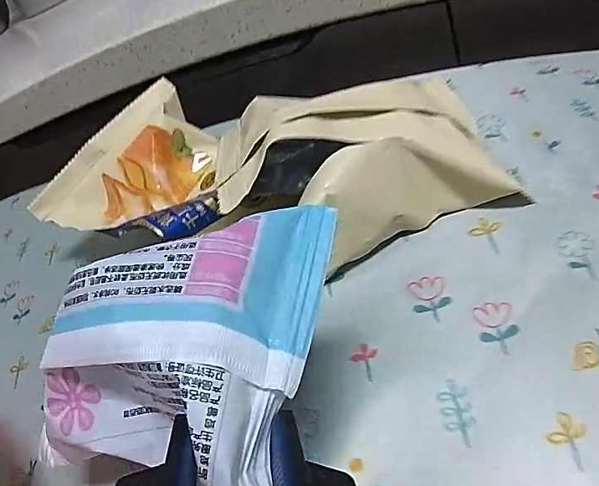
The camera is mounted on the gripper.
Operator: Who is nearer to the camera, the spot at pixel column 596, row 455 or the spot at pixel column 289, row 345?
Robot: The spot at pixel column 289, row 345.
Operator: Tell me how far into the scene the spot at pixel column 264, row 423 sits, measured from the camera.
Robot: 4.3 inches.
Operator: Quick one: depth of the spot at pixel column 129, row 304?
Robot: 4.9 inches.
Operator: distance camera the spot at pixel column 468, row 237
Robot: 8.7 inches.
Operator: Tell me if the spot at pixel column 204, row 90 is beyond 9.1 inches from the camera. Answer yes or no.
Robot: Yes.
